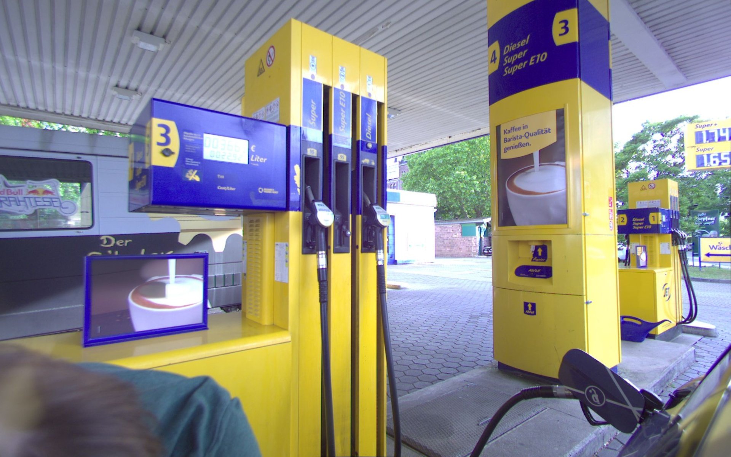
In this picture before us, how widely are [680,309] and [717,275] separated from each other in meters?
10.6

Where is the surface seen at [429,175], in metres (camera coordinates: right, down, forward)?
(7.22, -4.91, 39.62)

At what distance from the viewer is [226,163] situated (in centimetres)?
149

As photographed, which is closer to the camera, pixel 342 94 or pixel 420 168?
pixel 342 94

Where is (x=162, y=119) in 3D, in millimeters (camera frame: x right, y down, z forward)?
(-696, -354, 1325)

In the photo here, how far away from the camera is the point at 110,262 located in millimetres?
4452

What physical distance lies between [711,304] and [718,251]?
12.5 metres

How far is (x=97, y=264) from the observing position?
14.2 ft

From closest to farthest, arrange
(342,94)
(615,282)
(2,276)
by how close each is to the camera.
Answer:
(342,94) → (2,276) → (615,282)

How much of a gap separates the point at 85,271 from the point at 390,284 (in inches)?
327

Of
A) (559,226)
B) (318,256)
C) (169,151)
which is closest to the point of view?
(169,151)

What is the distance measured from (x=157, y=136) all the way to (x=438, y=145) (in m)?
12.4

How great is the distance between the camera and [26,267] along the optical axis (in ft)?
13.0

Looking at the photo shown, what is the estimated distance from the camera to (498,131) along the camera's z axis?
149 inches

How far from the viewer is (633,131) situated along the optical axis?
23.8 m

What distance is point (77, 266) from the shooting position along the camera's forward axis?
4259 mm

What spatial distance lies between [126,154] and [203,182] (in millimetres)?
4215

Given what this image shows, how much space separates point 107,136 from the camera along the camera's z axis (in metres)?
4.63

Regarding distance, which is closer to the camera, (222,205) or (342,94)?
(222,205)

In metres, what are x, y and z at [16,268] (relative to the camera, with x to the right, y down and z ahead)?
(-3.59, 0.45, 3.94)

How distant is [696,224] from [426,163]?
77.6ft

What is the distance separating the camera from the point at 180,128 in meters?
1.37

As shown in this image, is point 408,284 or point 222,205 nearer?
point 222,205
